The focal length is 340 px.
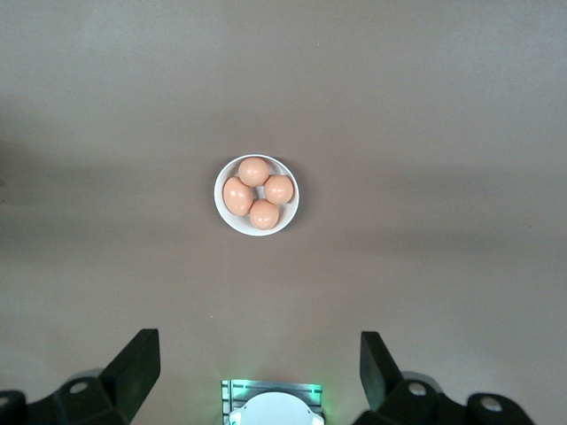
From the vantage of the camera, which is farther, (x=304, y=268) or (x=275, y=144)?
(x=304, y=268)

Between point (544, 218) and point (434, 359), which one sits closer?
point (544, 218)

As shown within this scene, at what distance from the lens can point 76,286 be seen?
1.971 feet

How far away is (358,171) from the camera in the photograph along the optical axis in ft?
1.665

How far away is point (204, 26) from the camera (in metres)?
0.449

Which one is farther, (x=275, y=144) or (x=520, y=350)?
(x=520, y=350)

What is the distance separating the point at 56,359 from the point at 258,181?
559mm

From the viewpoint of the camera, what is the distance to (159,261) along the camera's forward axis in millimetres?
576

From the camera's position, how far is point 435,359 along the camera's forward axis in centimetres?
62.3

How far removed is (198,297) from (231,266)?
0.087m

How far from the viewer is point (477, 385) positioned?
639 mm

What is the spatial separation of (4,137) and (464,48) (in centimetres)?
67.1

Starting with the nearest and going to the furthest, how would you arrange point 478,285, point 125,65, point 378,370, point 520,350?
point 378,370, point 125,65, point 478,285, point 520,350

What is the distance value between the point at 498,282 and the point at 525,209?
128mm

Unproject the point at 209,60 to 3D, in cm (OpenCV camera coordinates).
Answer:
(-10.4, -20.9, 46.4)

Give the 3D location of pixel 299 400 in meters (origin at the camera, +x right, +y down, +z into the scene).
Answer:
(0.027, 0.359, 0.654)

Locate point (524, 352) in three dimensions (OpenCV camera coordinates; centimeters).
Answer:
(42.8, 24.9, 60.8)

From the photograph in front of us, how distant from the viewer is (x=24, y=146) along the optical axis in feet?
1.696

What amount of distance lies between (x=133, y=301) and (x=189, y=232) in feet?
0.583

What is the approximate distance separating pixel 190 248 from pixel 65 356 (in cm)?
36.0

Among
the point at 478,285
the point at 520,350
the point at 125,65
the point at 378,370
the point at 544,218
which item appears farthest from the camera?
the point at 520,350

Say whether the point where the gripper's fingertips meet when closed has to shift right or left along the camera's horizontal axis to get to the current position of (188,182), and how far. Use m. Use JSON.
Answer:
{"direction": "left", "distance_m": 0.139}

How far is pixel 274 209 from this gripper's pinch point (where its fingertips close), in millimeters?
331

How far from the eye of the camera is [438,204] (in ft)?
1.707

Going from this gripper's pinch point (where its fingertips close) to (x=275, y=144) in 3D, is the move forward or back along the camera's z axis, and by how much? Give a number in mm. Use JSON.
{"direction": "forward", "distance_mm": 335}

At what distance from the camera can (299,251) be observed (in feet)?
1.829

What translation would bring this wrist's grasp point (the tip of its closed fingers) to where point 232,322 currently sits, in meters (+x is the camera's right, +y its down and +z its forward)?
(-0.084, 0.135, 0.449)
